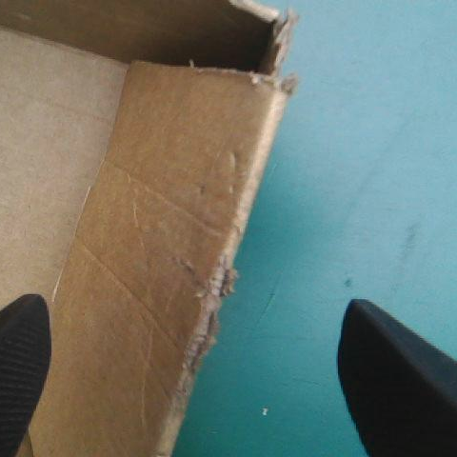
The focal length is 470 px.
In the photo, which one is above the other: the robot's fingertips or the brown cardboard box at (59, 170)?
the brown cardboard box at (59, 170)

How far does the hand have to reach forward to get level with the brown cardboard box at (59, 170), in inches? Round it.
5 in

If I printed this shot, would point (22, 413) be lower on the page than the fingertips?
yes

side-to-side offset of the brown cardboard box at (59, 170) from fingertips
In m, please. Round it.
left 0.07 m

